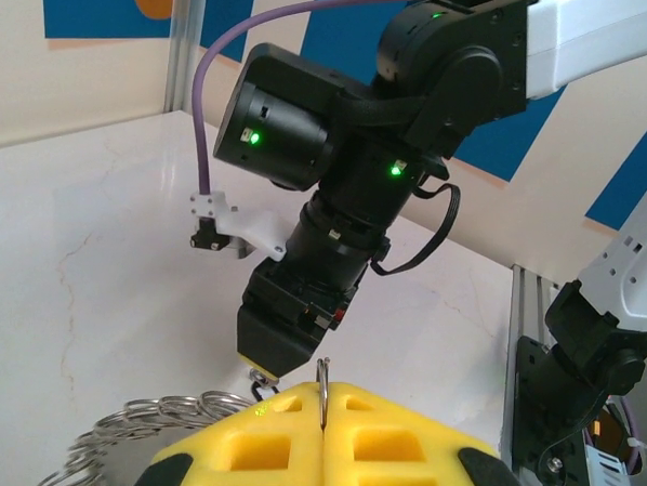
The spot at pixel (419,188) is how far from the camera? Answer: About 0.275 m.
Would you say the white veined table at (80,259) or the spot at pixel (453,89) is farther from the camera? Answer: The white veined table at (80,259).
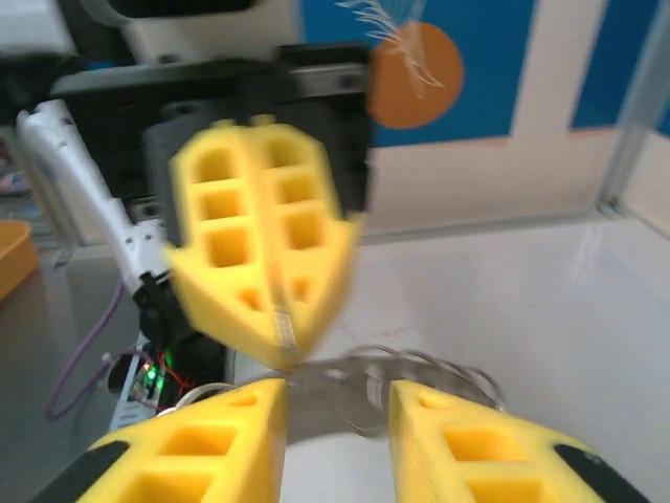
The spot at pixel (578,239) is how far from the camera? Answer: About 0.691 m.
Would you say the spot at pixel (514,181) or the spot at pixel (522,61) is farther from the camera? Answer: The spot at pixel (514,181).
